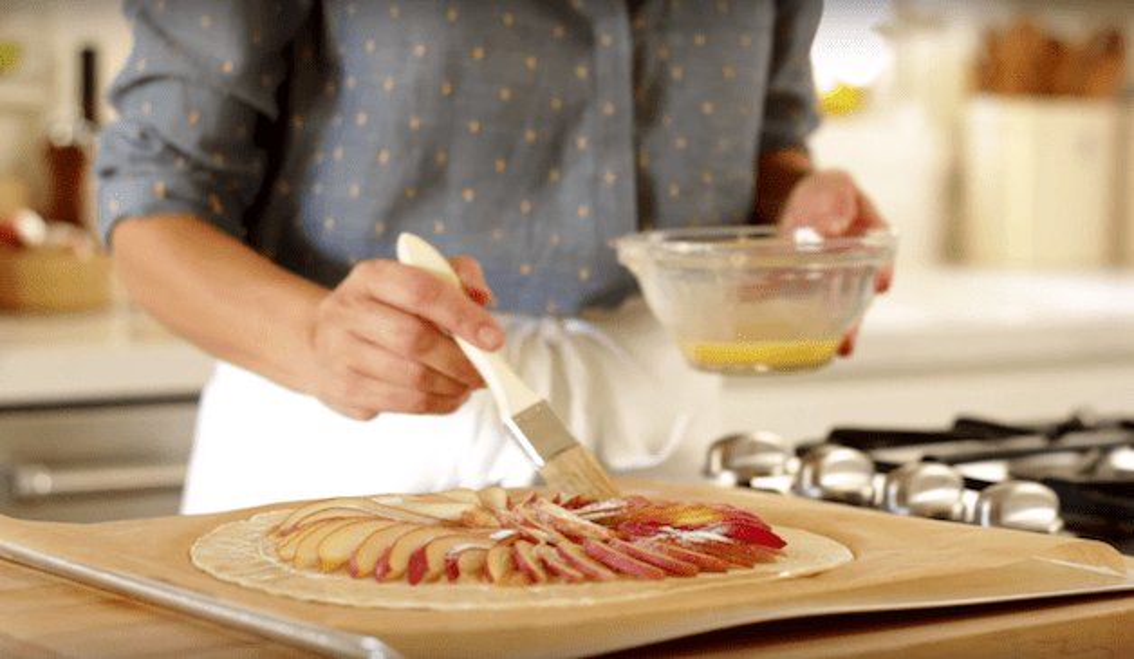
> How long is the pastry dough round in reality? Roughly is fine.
32 centimeters
